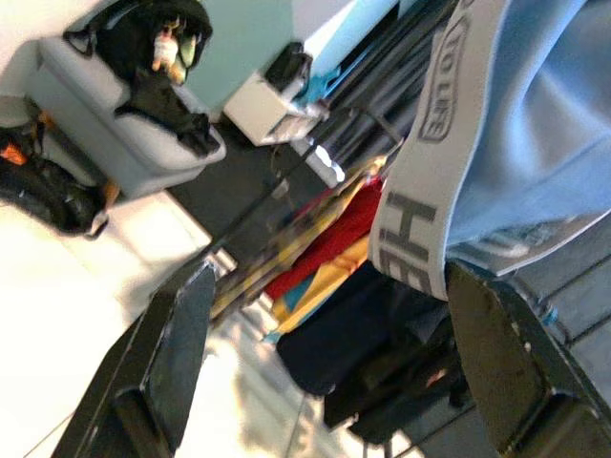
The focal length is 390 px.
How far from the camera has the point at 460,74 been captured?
0.359 feet

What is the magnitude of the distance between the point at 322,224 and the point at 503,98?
0.941 meters

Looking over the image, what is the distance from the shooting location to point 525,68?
0.335 ft

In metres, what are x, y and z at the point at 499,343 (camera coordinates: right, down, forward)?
(0.040, 0.024, 0.080)

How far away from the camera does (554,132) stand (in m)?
0.107

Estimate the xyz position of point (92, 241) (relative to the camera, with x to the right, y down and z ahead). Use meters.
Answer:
(-0.599, 0.035, 1.062)

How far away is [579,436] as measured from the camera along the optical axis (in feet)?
0.210

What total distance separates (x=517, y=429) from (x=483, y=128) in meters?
0.077

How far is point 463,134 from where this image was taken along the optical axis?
0.106 m

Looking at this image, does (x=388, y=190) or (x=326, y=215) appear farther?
(x=326, y=215)

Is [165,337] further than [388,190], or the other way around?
[388,190]

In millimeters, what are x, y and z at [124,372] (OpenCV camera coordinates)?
(-31, 25, 66)

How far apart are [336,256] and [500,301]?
3.158ft

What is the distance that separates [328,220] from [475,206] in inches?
36.67

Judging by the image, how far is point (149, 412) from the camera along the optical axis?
0.070m

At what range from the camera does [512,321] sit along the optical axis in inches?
3.06

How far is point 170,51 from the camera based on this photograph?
1.250 metres

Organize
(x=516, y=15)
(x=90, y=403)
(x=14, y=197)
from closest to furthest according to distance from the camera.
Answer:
(x=90, y=403) < (x=516, y=15) < (x=14, y=197)

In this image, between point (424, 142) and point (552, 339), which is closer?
point (552, 339)

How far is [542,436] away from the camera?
6.8 centimetres

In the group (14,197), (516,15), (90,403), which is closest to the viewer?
(90,403)

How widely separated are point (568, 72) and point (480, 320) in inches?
3.18

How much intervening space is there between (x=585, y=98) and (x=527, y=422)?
0.292ft
